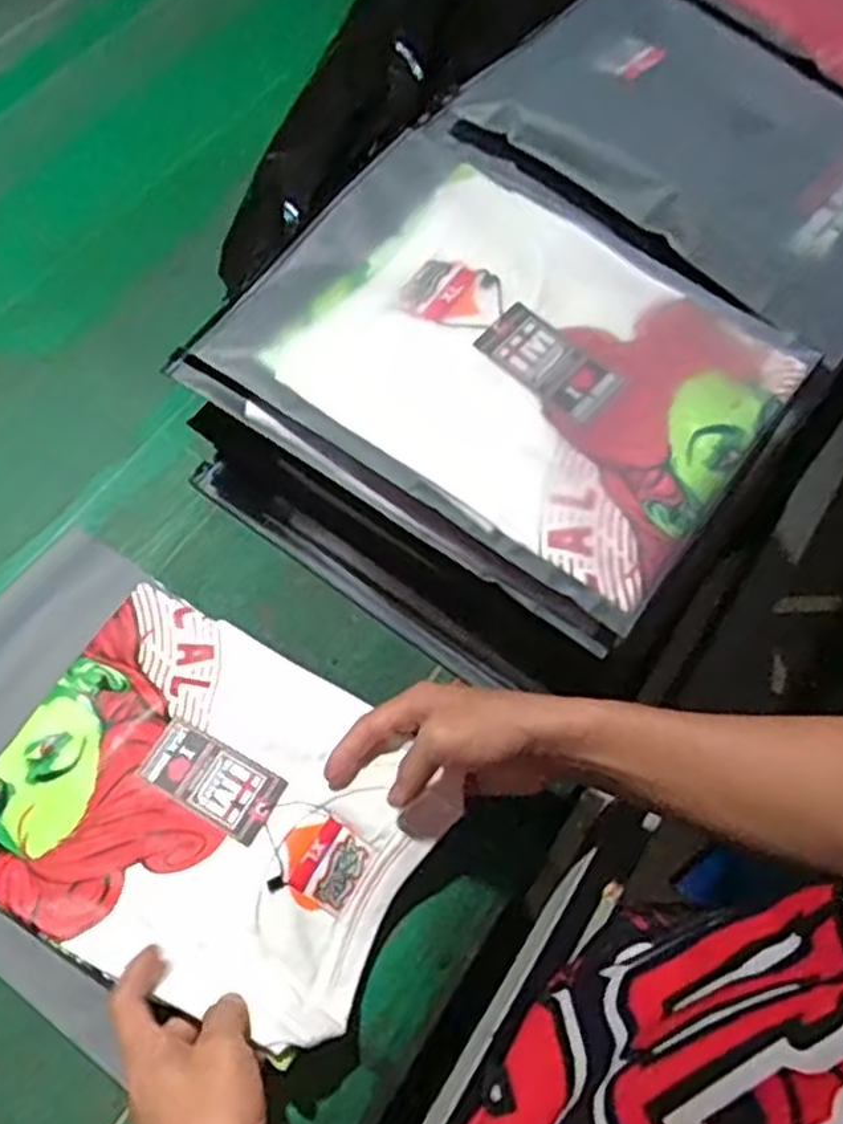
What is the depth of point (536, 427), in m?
0.546
